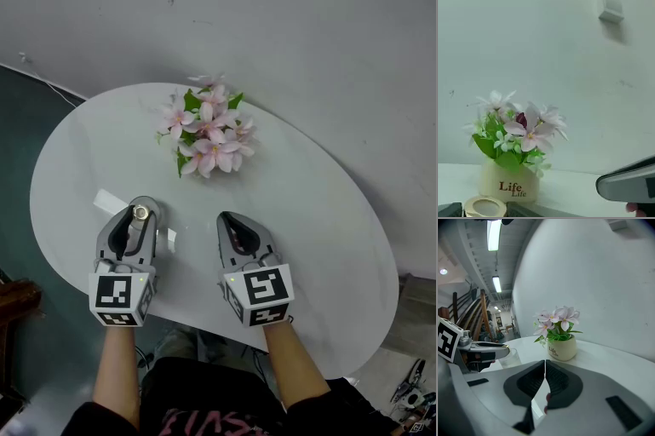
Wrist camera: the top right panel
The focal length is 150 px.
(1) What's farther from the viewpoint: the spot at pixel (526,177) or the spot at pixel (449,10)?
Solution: the spot at pixel (449,10)
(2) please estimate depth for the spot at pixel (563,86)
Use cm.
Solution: 47.7 cm
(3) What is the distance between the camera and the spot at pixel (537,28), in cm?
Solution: 46.7 cm
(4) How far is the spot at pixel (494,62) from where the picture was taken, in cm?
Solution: 42.6 cm
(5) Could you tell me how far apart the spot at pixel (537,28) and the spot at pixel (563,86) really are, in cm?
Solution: 19.9 cm
